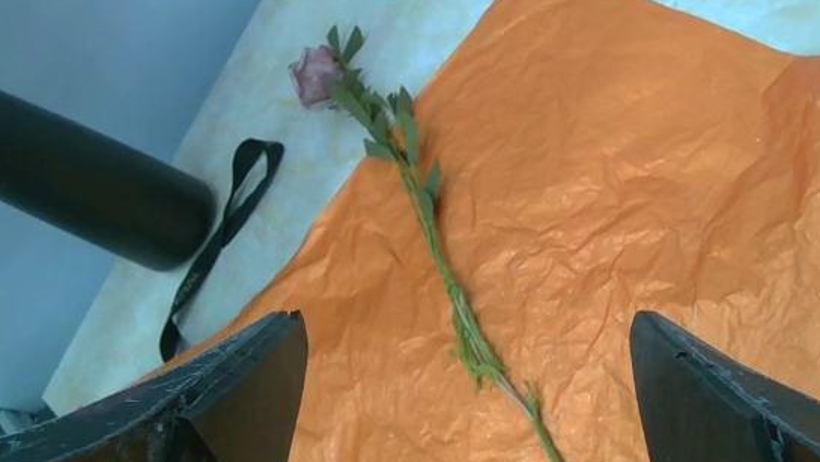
Please work out how wide the mauve rose seen at (318,68) is. Report lengths in cm. No need to be exact.
Answer:
5 centimetres
Which has the larger distance to the camera, the orange paper seen at (778,196) or the black vase seen at (17,151)?
Answer:
The black vase
